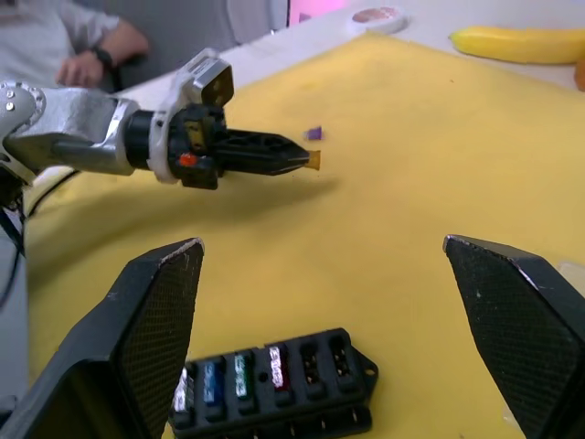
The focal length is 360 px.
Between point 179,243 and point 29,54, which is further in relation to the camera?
point 29,54

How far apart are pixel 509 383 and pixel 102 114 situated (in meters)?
0.307

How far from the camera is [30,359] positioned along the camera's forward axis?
24.6 centimetres

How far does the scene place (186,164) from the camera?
0.277 meters

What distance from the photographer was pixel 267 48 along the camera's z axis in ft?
2.083

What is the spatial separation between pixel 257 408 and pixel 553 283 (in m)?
0.148

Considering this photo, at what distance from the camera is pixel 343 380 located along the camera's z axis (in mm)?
177

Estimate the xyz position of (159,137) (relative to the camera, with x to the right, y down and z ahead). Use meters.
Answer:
(-0.101, -0.060, 0.273)

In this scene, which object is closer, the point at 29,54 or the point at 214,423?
the point at 214,423

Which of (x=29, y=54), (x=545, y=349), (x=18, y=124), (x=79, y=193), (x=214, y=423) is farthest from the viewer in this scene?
(x=29, y=54)

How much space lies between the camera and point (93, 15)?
36.82 inches

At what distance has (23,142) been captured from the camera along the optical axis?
27.3cm

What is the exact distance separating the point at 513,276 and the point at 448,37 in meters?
0.597

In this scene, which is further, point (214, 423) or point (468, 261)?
point (214, 423)

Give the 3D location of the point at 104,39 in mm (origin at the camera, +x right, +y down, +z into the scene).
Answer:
(-499, -471, 953)

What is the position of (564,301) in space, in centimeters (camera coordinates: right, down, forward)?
(4.9, 1.5, 6.4)

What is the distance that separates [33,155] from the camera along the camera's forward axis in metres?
0.287

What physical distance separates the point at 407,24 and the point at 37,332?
2.200ft

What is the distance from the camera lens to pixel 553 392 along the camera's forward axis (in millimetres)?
62

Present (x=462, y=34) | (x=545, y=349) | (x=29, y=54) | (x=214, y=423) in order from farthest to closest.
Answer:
(x=29, y=54), (x=462, y=34), (x=214, y=423), (x=545, y=349)

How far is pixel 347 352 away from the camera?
188mm

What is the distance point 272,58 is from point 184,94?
0.354 meters

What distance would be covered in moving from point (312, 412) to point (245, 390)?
34 mm
